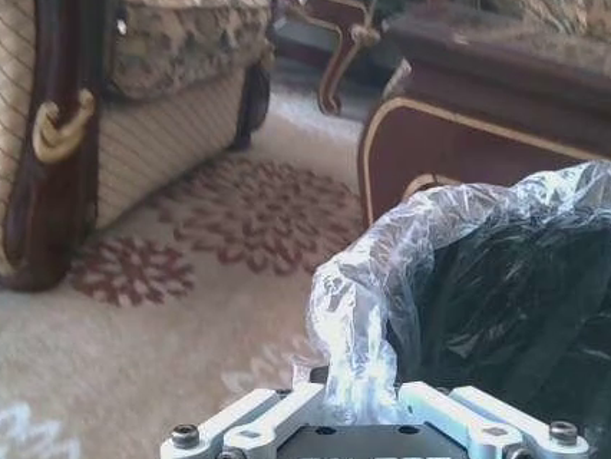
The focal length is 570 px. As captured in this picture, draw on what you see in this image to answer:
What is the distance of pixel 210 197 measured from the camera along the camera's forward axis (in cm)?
129.0

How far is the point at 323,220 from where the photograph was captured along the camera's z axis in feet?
4.29

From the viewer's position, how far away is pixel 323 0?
6.222 feet

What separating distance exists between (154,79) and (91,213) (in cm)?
24.1

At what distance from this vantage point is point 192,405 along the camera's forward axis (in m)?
0.75

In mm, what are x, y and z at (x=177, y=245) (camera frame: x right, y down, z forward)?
(-244, 32, 1084)

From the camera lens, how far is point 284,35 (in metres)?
2.66

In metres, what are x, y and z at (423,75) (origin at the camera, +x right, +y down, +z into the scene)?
(0.156, -0.202, 0.743)

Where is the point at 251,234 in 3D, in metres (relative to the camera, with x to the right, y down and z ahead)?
(-0.111, 0.011, 1.184)

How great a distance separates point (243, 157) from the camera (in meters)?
1.54

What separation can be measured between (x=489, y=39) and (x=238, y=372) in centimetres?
57.1

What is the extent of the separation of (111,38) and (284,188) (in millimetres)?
655

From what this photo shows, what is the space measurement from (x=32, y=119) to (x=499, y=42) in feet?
2.00

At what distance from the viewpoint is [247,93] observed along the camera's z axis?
4.779 ft

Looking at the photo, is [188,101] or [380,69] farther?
[380,69]

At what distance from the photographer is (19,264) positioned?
31.89 inches

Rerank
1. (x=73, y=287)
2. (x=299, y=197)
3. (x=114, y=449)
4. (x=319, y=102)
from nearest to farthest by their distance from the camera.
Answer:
1. (x=114, y=449)
2. (x=73, y=287)
3. (x=299, y=197)
4. (x=319, y=102)

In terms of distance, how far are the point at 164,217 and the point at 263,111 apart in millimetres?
537

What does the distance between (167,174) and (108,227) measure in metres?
0.17

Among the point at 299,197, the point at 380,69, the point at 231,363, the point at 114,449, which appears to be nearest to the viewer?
the point at 114,449

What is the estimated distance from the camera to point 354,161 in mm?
1708

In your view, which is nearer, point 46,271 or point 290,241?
point 46,271

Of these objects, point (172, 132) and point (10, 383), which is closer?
point (10, 383)
